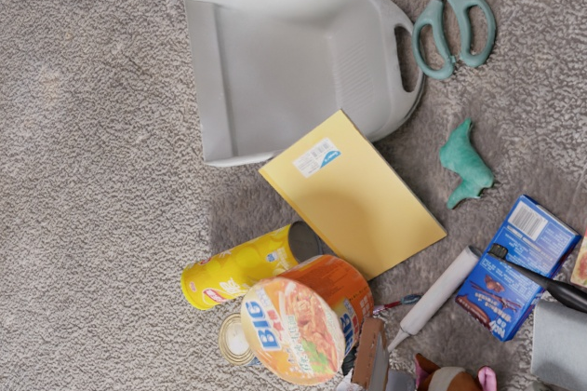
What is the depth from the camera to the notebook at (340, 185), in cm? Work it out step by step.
Edges: (300, 138), (404, 260)
Actual size parallel to the image plane ≈ 20.1 cm
Size in the image = √((404 − 300)² + (260 − 138)²) = 160 px
Focal length ≈ 850 px
Distance = focal length × actual size ÷ size in the image = 850 × 20.1 ÷ 160 = 106.8 cm
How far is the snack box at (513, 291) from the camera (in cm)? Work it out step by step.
Edges: (552, 213), (478, 321)
Actual size parallel to the image plane ≈ 15.6 cm
Size in the image = √((552 − 478)² + (321 − 213)²) = 131 px
Distance = focal length × actual size ÷ size in the image = 850 × 15.6 ÷ 131 = 101.2 cm
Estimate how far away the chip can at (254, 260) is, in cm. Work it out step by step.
Edges: (182, 293), (319, 238)
Actual size parallel to the image plane ≈ 20.9 cm
Size in the image = √((319 − 182)² + (293 − 238)²) = 148 px
Distance = focal length × actual size ÷ size in the image = 850 × 20.9 ÷ 148 = 120.0 cm
